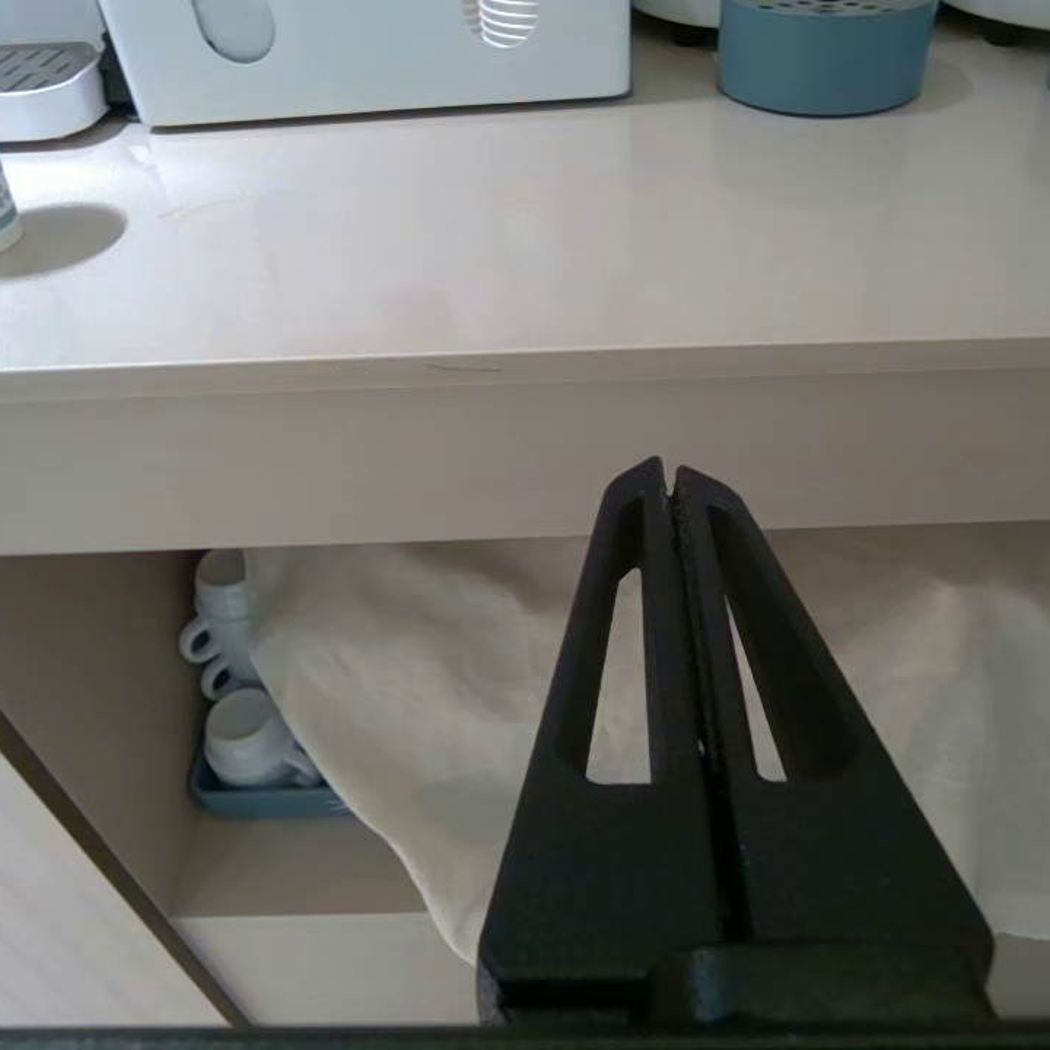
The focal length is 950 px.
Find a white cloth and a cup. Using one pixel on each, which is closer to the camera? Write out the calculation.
White cloth: pixel (1017, 636), depth ≈ 64.5 cm
Cup: pixel (253, 748), depth ≈ 73.0 cm
Depths: 64.5 < 73.0
Closer to the camera: white cloth
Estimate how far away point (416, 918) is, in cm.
71.3
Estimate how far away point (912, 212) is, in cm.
43.3
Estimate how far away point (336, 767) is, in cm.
68.1
